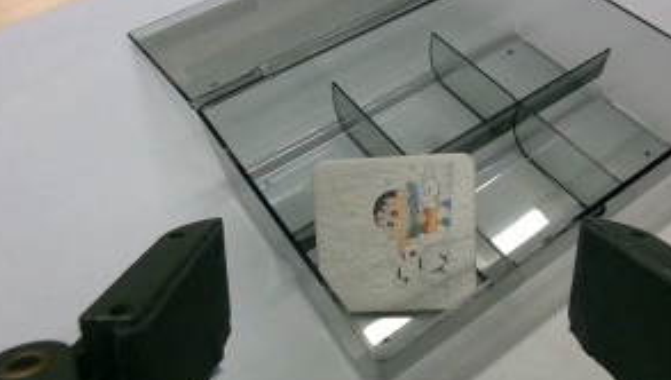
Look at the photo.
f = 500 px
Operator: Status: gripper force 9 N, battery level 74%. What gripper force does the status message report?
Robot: The reported gripper force is 9 N.
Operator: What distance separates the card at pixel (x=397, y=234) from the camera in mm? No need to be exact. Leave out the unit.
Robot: 180
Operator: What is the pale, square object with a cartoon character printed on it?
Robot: A flat card or coaster
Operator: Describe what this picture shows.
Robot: A pale square with a cartoon print rests in an open, smoky transparent divided box on a white surface, with black gripper fingers on either side.
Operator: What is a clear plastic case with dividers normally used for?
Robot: It is used for storing and sorting small items in separate compartments.
